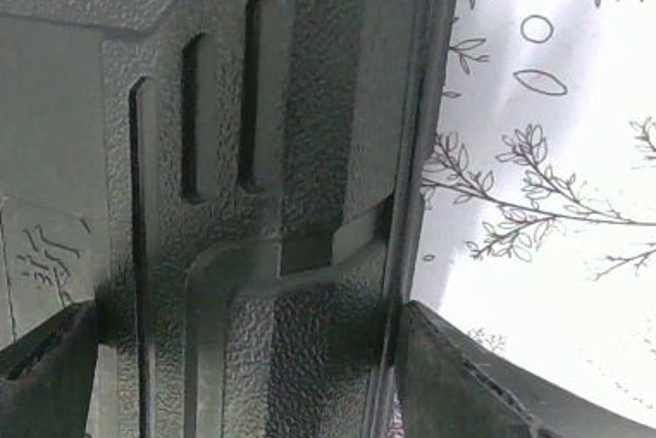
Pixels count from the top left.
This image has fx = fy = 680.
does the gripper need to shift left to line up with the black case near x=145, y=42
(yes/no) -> yes
